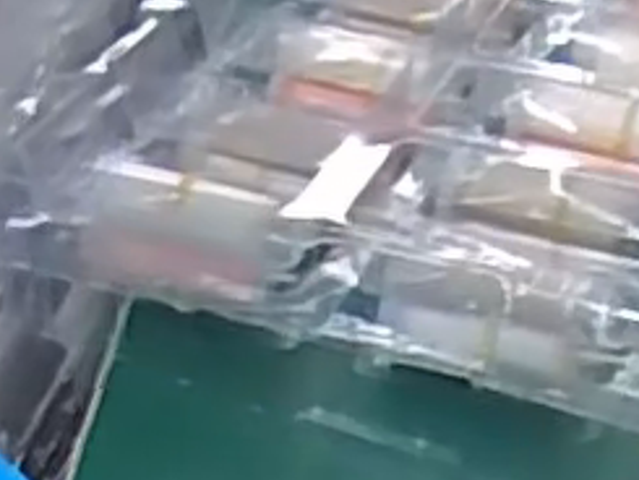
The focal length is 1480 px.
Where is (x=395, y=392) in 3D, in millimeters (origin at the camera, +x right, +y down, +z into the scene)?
(22, 45, 433)

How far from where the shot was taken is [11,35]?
62.3 cm

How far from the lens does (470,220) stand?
1.488ft

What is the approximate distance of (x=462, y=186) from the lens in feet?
1.52

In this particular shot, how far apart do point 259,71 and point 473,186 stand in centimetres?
10.5

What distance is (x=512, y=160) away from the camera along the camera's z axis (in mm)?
455

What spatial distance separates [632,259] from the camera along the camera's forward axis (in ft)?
1.42

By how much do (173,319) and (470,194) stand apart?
9.8 centimetres

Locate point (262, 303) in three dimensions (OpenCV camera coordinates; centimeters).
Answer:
(-1.6, 1.8, 42.3)

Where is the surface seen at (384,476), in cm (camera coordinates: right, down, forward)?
(1.8, 6.6, 41.0)

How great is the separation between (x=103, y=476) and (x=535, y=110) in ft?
0.62

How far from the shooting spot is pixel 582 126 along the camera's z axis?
0.51 meters

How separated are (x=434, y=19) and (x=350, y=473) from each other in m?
0.20

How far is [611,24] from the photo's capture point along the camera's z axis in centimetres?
53.7

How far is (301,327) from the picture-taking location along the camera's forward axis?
0.43m

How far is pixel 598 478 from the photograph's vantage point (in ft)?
1.32
